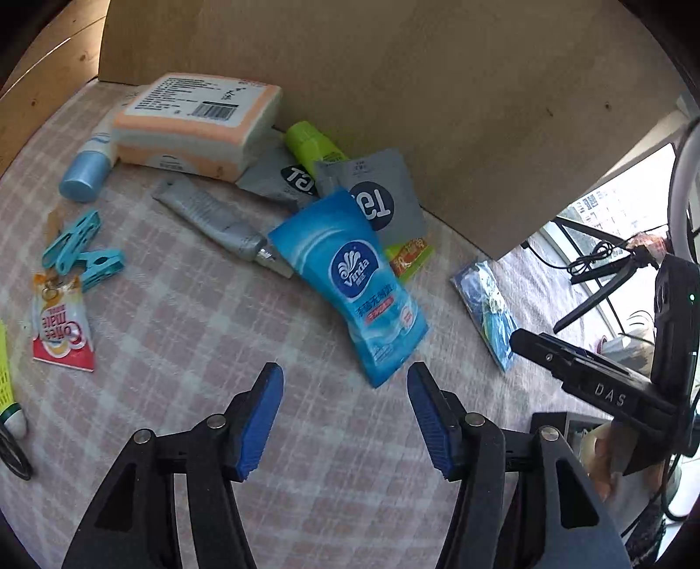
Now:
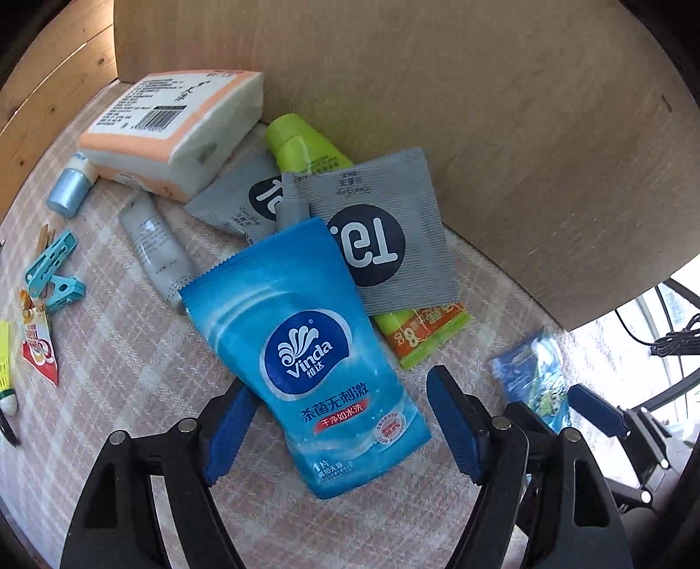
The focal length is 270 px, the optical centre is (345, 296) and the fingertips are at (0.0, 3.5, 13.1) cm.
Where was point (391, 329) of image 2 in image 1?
[391, 258]
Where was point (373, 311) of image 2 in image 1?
[380, 246]
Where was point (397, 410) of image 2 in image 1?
[408, 304]
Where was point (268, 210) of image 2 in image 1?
[297, 187]
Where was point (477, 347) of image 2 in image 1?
[441, 270]
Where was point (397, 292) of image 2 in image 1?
[391, 234]
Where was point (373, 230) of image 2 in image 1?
[375, 196]
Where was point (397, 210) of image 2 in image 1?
[388, 185]
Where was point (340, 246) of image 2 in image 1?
[358, 206]
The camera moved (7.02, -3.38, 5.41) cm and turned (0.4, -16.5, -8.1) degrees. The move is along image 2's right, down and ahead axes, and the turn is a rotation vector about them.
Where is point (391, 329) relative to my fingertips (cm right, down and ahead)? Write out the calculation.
Match in image 1: (391, 258)
Lens distortion: small
Without the rotation = (391, 258) rotated by (-0.4, 16.5, 8.1) degrees = (483, 270)
Shift in x = 483 - 391 = 92 px
Pixels from centre = 483 - 345 = 138 px
Depth = (focal length * move right - pixels from centre * move ahead) / shift = (270 * 7.02 - 138 * 5.41) / 92 = (1895.4 - 746.58) / 92 = 1148.82 / 92 = 12.5 cm
Right of the camera = (x - centre x) * depth / focal length = (391 - 345) * 12.5 / 270 = 2.1 cm
Down from the camera = (y - centre y) * depth / focal length = (329 - 296) * 12.5 / 270 = 1.5 cm
From the fingertips = (right, down, depth) - fingertips = (2.1, 1.5, 12.5) - (0.0, 3.5, 13.1) = (2.1, -2.0, -0.6) cm
Between the fingers? no
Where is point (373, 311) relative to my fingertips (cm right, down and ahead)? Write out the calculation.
Match in image 1: (380, 246)
Lens distortion: small
Without the rotation = (380, 246) rotated by (-0.4, 16.5, 8.1) degrees = (472, 255)
Shift in x = 472 - 373 = 99 px
Pixels from centre = 472 - 345 = 127 px
Depth = (focal length * move right - pixels from centre * move ahead) / shift = (270 * 7.02 - 127 * 5.41) / 99 = (1895.4 - 687.07) / 99 = 1208.33 / 99 = 12.2 cm
Right of the camera = (x - centre x) * depth / focal length = (373 - 345) * 12.2 / 270 = 1.3 cm
Down from the camera = (y - centre y) * depth / focal length = (311 - 296) * 12.2 / 270 = 0.7 cm
From the fingertips = (right, down, depth) - fingertips = (1.3, 0.7, 12.2) - (0.0, 3.5, 13.1) = (1.3, -2.8, -0.9) cm
Between the fingers? no
